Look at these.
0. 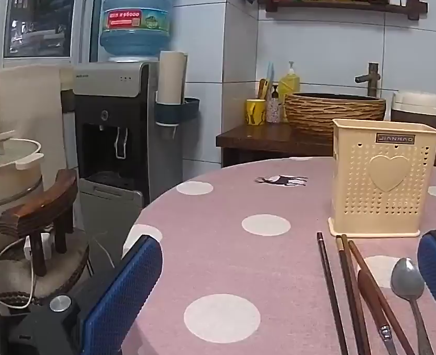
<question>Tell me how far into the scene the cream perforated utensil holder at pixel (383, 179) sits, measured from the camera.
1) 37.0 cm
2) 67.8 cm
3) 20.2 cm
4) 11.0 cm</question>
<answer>1</answer>
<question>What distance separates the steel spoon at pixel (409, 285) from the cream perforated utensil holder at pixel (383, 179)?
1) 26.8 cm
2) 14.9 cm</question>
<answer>2</answer>
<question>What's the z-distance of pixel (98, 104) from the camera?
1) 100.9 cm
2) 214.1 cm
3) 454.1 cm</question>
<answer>1</answer>
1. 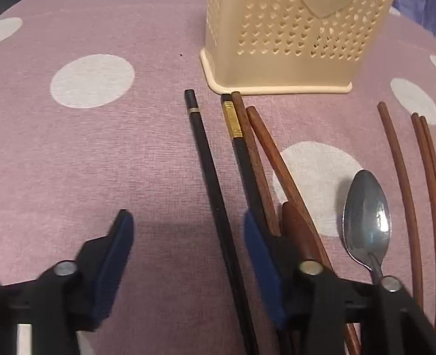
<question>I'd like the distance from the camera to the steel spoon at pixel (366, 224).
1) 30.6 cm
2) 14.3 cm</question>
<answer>2</answer>
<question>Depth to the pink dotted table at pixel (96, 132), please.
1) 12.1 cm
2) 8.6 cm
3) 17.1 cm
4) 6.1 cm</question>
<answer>3</answer>
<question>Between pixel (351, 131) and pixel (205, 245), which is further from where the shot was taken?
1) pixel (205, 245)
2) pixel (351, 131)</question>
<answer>2</answer>
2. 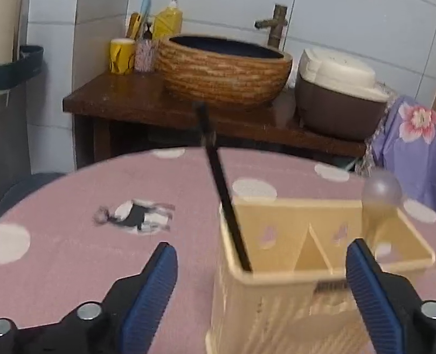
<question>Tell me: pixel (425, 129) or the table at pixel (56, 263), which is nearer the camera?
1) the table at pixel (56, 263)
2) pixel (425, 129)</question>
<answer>1</answer>
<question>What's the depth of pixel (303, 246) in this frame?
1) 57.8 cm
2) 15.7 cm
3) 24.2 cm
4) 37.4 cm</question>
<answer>3</answer>
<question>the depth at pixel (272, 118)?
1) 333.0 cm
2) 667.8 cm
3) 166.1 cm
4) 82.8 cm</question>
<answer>4</answer>
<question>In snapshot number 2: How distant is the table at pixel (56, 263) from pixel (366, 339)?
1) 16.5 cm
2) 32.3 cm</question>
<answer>2</answer>
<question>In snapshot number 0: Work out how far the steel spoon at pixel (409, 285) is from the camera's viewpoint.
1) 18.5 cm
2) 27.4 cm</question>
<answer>2</answer>
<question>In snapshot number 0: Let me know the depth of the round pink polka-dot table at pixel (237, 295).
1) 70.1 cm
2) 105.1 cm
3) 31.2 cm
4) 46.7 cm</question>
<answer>3</answer>
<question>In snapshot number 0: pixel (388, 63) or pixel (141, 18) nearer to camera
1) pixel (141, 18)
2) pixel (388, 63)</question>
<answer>1</answer>
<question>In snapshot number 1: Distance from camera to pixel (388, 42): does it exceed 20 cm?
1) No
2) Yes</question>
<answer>2</answer>
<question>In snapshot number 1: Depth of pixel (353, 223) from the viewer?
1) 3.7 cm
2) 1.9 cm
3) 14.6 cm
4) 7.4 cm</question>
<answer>3</answer>
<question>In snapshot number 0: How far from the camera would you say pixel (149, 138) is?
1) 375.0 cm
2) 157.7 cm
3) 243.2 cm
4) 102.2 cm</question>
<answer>4</answer>
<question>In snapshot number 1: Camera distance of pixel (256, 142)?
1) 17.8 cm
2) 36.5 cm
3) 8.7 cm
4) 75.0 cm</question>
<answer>1</answer>
